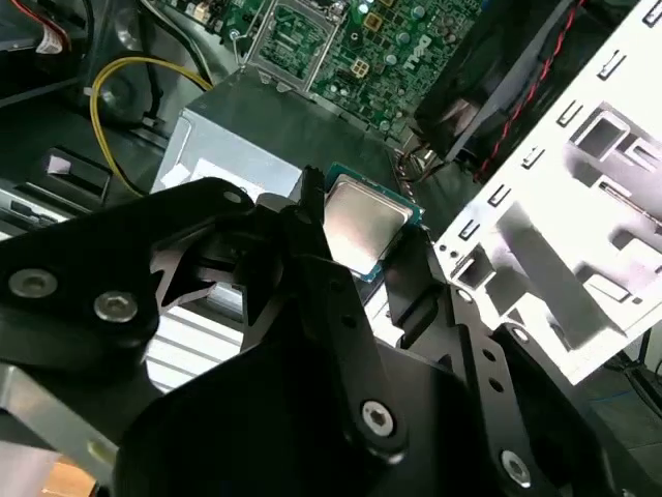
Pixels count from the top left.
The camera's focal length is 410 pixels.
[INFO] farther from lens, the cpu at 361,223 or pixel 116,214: The cpu at 361,223.
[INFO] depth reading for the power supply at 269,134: 22.0 cm.
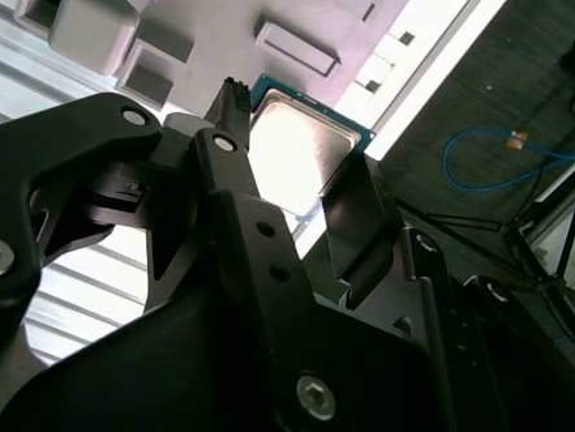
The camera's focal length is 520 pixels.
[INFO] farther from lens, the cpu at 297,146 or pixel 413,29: Pixel 413,29.
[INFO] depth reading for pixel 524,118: 132.8 cm.
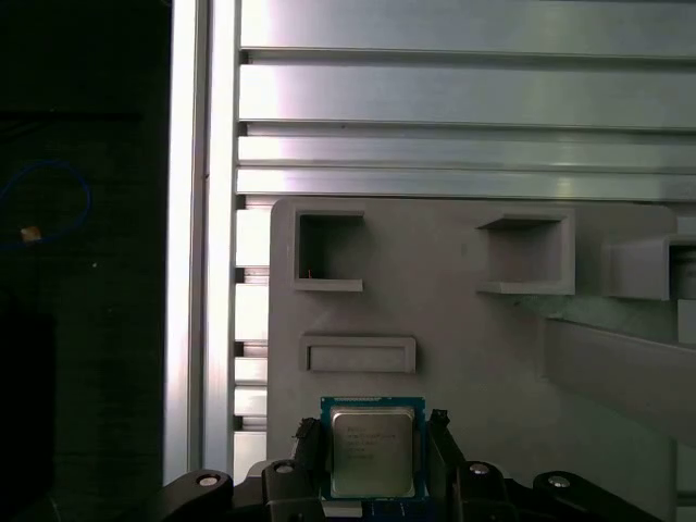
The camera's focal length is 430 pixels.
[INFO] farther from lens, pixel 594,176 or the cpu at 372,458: Pixel 594,176.
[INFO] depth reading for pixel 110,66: 109.6 cm.
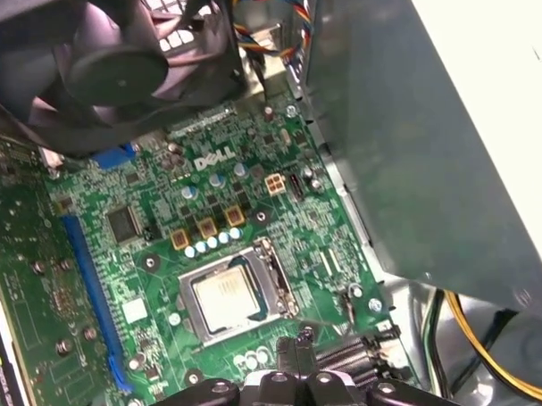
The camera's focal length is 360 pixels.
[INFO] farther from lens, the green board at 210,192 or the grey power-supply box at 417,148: The green board.
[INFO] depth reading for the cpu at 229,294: 21.2 cm.
